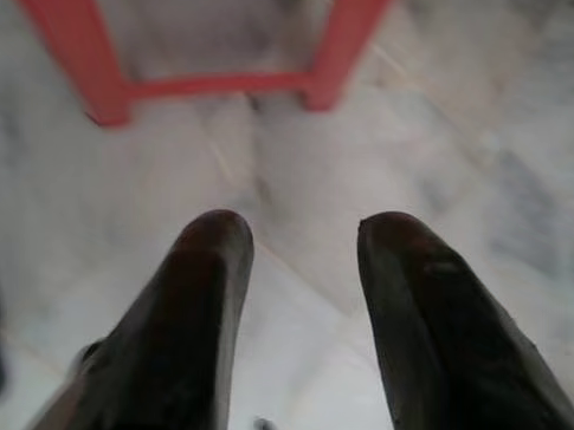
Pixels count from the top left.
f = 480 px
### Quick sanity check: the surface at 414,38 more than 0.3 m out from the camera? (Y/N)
Y.

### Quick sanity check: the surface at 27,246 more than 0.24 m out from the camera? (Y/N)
Y.

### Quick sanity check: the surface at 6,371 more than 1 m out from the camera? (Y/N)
N.

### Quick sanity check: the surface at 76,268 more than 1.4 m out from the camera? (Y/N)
N.

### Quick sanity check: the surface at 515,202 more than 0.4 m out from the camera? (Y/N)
Y.

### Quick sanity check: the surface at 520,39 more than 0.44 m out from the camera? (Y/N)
Y.

